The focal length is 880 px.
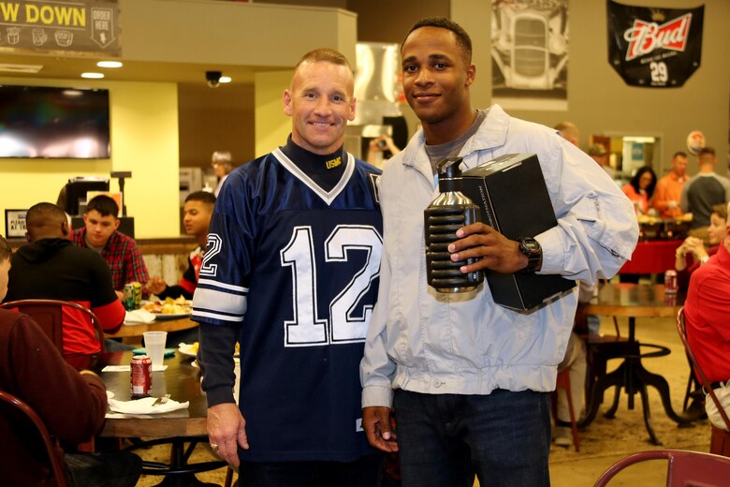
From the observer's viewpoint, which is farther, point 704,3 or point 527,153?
point 704,3

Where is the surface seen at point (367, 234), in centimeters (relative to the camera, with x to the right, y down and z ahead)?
(1, -2, 232)

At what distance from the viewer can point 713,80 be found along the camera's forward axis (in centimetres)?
1534

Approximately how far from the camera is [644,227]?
36.8 feet

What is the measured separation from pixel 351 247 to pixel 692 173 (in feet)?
45.6

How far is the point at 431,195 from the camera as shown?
213cm

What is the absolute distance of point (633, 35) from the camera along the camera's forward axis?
14680mm

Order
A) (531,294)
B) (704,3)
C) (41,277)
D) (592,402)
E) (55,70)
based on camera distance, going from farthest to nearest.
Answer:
(704,3) → (55,70) → (592,402) → (41,277) → (531,294)

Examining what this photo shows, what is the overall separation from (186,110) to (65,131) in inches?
259

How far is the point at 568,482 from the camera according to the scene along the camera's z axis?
15.2ft

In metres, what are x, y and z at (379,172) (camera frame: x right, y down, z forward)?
(0.04, -0.20, 2.51)

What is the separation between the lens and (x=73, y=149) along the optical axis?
10930 millimetres

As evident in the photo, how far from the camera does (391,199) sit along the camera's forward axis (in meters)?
2.24

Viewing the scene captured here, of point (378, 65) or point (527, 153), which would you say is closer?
point (527, 153)

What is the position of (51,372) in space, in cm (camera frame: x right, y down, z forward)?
(-86, 35, 242)

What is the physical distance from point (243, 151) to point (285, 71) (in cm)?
757

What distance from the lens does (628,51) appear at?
578 inches

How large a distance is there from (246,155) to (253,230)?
16056 millimetres

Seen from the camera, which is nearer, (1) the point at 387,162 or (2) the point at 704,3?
(1) the point at 387,162

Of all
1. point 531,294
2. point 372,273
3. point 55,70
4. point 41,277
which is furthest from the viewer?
point 55,70

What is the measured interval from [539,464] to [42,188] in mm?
10082

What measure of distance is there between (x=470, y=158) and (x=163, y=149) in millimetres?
9719

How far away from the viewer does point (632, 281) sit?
11312mm
